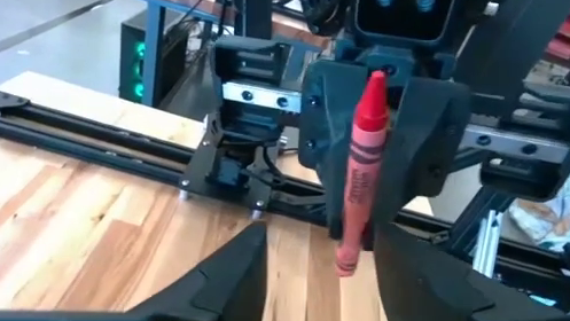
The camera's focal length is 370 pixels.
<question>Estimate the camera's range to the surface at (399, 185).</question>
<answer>5.6 in</answer>
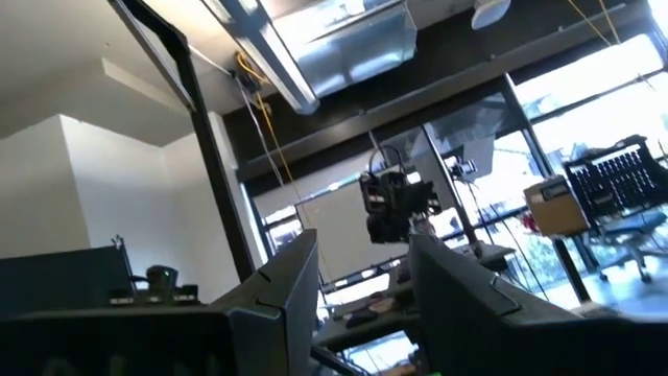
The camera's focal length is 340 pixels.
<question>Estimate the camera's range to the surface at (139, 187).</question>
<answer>125.8 in</answer>
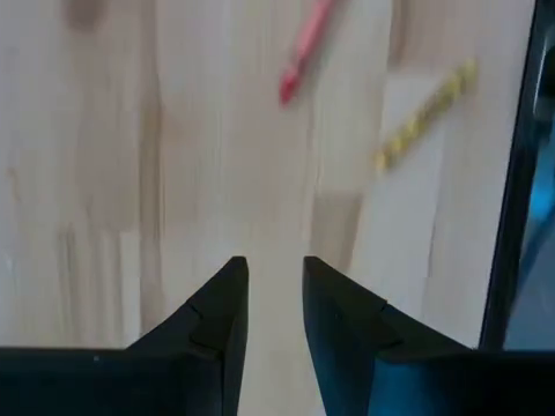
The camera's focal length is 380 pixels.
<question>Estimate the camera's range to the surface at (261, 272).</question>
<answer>8.4 in</answer>
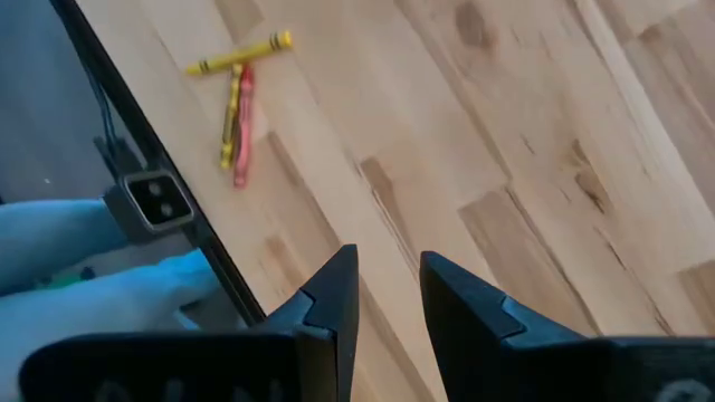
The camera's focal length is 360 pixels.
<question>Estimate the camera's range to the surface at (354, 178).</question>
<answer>10.6 in</answer>
